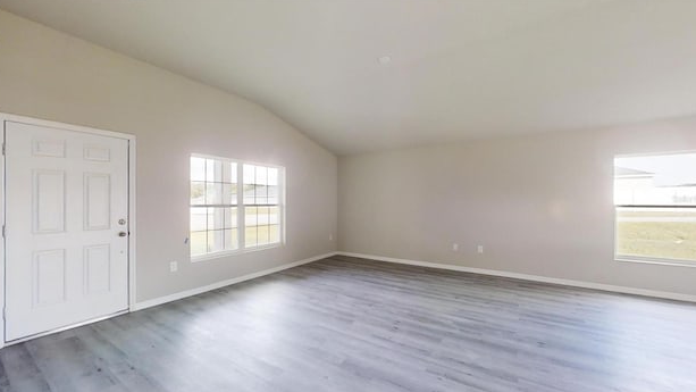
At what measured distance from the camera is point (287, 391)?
236 centimetres

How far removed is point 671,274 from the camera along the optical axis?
13.9ft

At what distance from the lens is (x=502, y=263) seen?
5.37 metres

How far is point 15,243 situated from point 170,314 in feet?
4.90

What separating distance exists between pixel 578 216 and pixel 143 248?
18.6 feet

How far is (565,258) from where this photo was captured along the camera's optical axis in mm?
4872

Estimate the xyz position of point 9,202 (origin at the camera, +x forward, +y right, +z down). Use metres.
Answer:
(2.96, -2.97, 0.06)

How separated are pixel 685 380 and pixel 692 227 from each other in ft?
8.91

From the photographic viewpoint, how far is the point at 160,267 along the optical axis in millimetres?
4001

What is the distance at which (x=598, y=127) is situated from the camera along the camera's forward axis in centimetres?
466

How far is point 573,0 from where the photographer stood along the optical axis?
2870 millimetres

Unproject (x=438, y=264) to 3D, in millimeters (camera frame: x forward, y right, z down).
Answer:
(5959, 1594, 1198)

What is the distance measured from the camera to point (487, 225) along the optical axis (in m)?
5.52

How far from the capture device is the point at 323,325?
3.40m

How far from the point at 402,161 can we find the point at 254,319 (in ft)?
13.2

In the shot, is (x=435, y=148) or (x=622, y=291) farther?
(x=435, y=148)

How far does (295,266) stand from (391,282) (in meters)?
1.84

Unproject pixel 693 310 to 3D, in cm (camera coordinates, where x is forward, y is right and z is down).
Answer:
(380, 385, 128)

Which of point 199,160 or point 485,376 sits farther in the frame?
point 199,160

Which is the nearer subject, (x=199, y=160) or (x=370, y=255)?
(x=199, y=160)

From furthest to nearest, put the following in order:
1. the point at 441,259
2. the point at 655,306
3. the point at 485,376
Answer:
the point at 441,259 → the point at 655,306 → the point at 485,376

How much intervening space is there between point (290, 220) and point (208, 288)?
185 cm

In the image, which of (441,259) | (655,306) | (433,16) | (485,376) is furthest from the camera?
(441,259)
